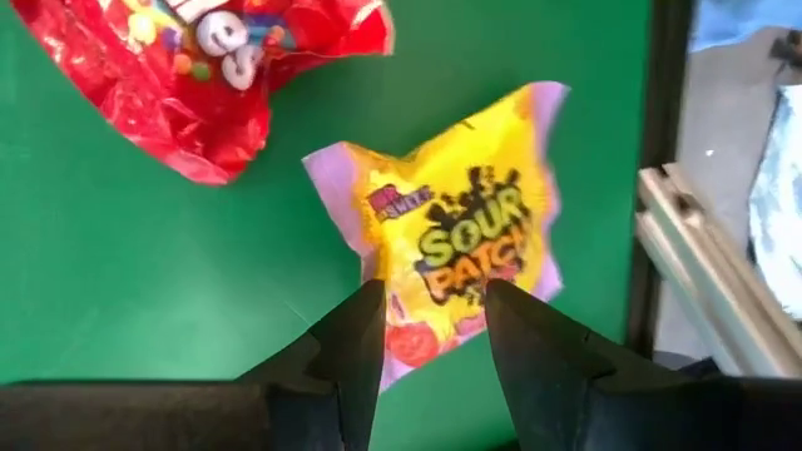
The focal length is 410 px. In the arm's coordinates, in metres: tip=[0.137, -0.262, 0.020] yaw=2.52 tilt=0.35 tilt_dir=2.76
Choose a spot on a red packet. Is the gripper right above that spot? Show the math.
Red packet: at (214, 75)
Going straight down, the gripper lands at: (434, 293)
Offset right in the picture: about -0.051 m
Offset up in the picture: about 0.057 m
Picture right, in the arm's axes = (cos(yaw), sin(yaw)) = (cos(2.52), sin(2.52)) = (-0.813, 0.582)
Picture up, in the arm's axes = (-sin(yaw), cos(yaw)) = (-0.582, -0.813)
Move = offset right * picture right + offset up * picture up = -0.051 * (-0.813, 0.582) + 0.057 * (-0.582, -0.813) = (0.008, -0.076) m
Goal = tip + move = (0.137, -0.262) + (0.008, -0.076) = (0.145, -0.338) m
Length of the move = sqrt(0.008^2 + (-0.076)^2) = 0.076 m
Lined up (within 0.02 m)? 0.076 >= 0.02, so no
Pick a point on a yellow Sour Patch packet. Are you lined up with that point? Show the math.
Yellow Sour Patch packet: at (464, 238)
Going straight down, the gripper lands at: (434, 293)
Offset right in the picture: about 0.008 m
Offset up in the picture: about 0.016 m
Picture right, in the arm's axes = (cos(yaw), sin(yaw)) = (cos(2.52), sin(2.52)) = (-0.813, 0.582)
Picture up, in the arm's axes = (-sin(yaw), cos(yaw)) = (-0.582, -0.813)
Move = offset right * picture right + offset up * picture up = 0.008 * (-0.813, 0.582) + 0.016 * (-0.582, -0.813) = (-0.016, -0.008) m
Goal = tip + move = (0.137, -0.262) + (-0.016, -0.008) = (0.121, -0.270) m
Length of the move = sqrt((-0.016)^2 + (-0.008)^2) = 0.018 m
Lined up (within 0.02 m)? 0.018 < 0.02, so yes
